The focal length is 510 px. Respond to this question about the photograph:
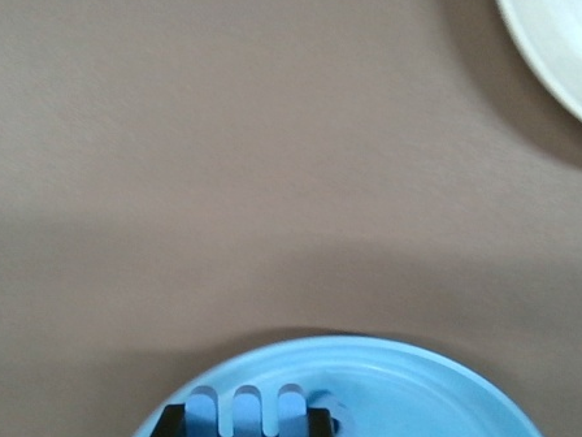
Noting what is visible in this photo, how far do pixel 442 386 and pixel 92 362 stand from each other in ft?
0.49

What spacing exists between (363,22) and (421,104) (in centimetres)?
4.1

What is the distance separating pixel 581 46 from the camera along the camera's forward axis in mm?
208

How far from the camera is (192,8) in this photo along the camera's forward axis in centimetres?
20.8

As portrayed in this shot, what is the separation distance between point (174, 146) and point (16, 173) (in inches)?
2.63

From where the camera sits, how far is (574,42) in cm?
20.7

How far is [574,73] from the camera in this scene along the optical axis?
7.89 inches

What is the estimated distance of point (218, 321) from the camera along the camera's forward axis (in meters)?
0.21

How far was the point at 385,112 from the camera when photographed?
0.21m

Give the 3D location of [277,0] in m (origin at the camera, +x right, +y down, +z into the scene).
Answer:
(-0.006, -0.087, 0.209)

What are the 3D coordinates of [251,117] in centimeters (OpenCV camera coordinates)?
(-1.6, -4.1, 21.1)

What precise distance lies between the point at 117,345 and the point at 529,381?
0.18 meters

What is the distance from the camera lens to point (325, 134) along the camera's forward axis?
0.697ft

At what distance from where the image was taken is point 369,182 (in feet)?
0.70

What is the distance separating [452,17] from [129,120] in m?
0.14

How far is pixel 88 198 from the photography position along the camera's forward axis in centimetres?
20.9

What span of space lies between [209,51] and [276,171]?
5.5 centimetres

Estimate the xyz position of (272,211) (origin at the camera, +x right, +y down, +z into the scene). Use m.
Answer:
(-0.008, -0.003, 0.213)
